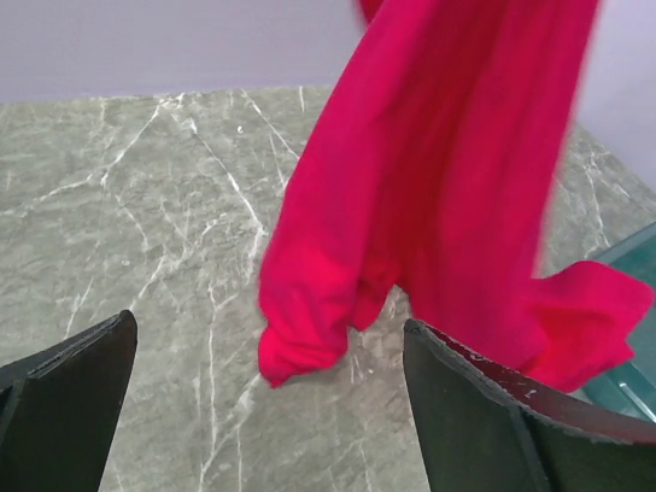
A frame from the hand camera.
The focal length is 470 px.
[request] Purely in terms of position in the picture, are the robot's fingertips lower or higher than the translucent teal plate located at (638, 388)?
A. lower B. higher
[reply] B.
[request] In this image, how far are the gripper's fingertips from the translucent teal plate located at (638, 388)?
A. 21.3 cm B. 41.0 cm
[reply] B.
